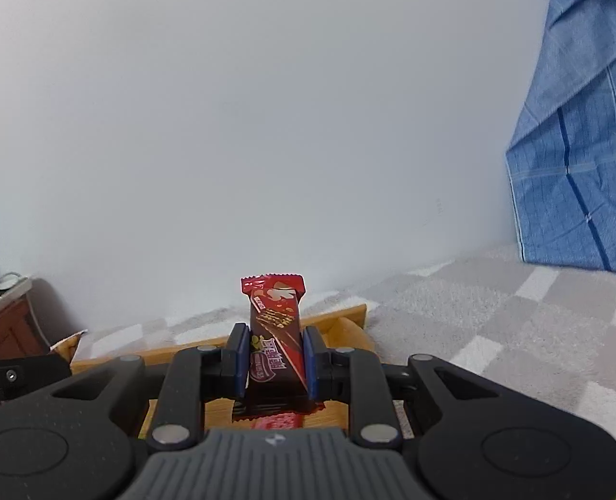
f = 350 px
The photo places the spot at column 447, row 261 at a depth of 19.0 in.
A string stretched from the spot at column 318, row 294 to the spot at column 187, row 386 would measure 16.5 in.
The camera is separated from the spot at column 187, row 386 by 2.9 in.
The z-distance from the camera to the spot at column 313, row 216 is 19.0 in.
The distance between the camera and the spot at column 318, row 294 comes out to 19.3 in.
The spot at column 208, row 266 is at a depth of 20.3 in.
